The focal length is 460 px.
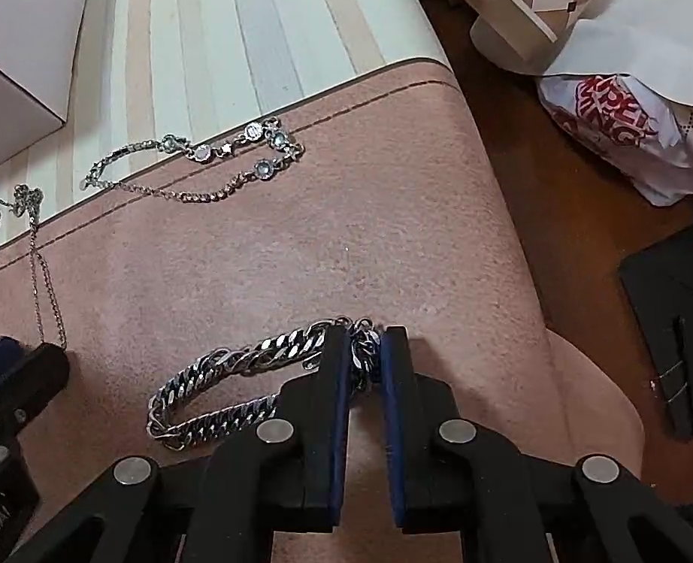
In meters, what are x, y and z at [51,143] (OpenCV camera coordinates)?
(-0.145, -0.062, 0.185)

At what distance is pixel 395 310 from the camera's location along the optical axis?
0.450 ft

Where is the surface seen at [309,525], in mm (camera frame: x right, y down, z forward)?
(-6, 41, 70)

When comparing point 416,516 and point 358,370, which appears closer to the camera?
point 416,516

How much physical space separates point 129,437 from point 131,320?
0.042m

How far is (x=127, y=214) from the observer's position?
165 millimetres

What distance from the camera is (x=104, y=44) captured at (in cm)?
19.3

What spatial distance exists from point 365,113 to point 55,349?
0.146 meters

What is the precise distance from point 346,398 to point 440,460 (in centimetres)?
2.5

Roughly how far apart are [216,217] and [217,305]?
31mm

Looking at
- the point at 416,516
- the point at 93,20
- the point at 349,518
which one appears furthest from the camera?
the point at 93,20

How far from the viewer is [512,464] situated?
72 mm

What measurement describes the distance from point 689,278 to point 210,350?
23.13 inches

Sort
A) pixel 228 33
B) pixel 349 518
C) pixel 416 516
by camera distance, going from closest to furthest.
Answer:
pixel 416 516
pixel 349 518
pixel 228 33

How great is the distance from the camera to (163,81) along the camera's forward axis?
0.579 ft

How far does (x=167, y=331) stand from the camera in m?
0.151

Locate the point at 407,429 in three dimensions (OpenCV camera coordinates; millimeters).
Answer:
(11, 28, 85)

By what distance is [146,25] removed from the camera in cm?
18.9

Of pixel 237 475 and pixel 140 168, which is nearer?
pixel 237 475

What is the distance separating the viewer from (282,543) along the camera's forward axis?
0.129 metres

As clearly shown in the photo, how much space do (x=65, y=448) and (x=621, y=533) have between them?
0.598 feet

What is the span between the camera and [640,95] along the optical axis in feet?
1.226

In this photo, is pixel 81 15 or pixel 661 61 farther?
pixel 661 61
